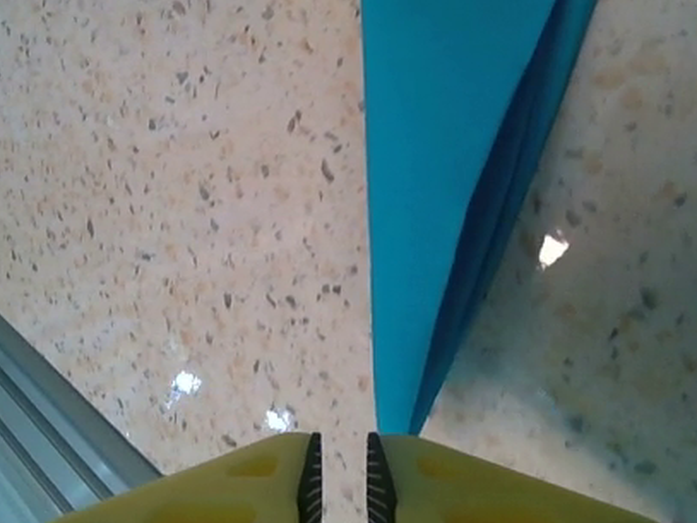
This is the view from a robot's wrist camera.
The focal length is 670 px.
In this image, the depth of the spot at pixel 461,388 is roughly 11.5 centimeters.
Behind the spot at pixel 343,477, at a greater camera distance, sits the spot at pixel 129,180, by 2.9 centimeters.
Seen from the camera, the spot at pixel 463,352 lies at a depth of 11.2 centimeters.
The vector from the spot at pixel 129,180 to the spot at pixel 463,352 has a length of 10.1 centimeters.
